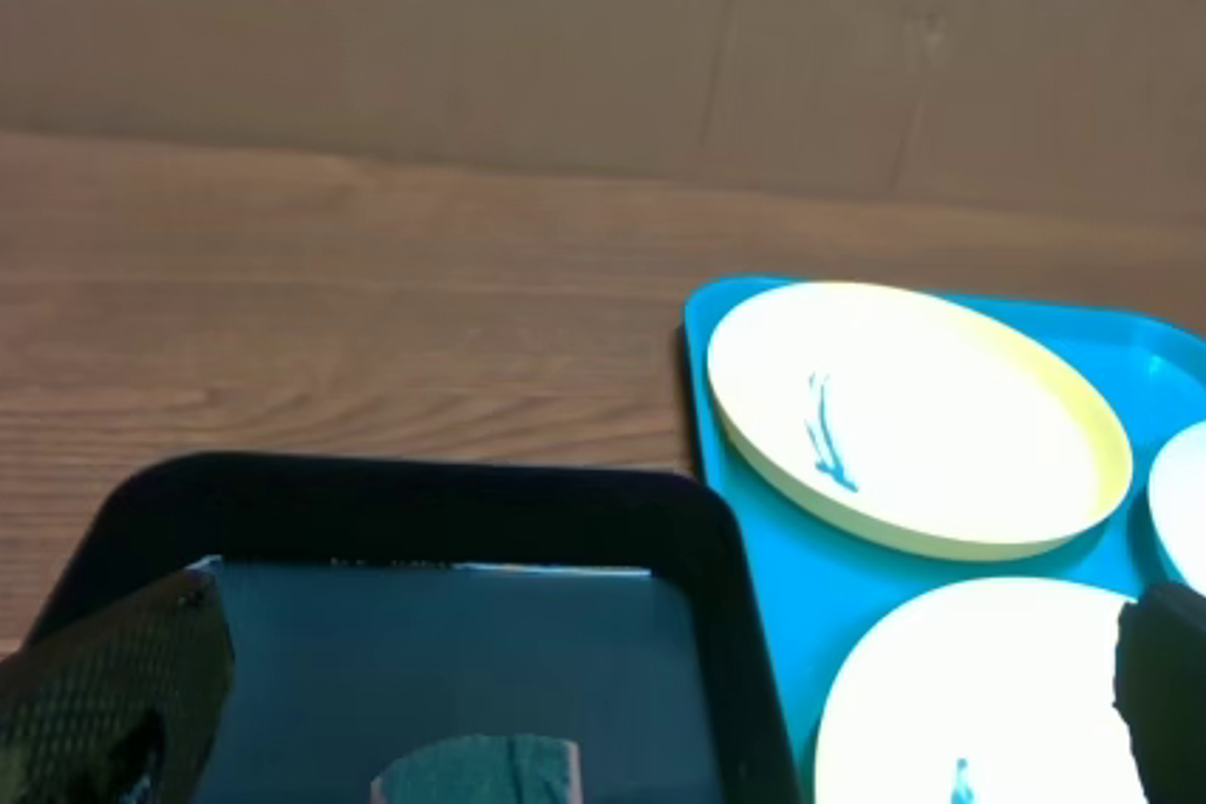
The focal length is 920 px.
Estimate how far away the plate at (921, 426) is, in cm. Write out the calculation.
Actual span ≈ 18.3 cm
Edges: (709, 354), (1126, 492)
Span in pixels = √((1126 - 709)² + (492 - 354)²) = 439 px
Distance = focal length · actual span / span in pixels = 920 · 18.3 / 439 = 38.4 cm
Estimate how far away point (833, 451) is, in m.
0.39
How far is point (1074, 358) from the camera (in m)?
0.50
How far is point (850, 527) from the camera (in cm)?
35.0
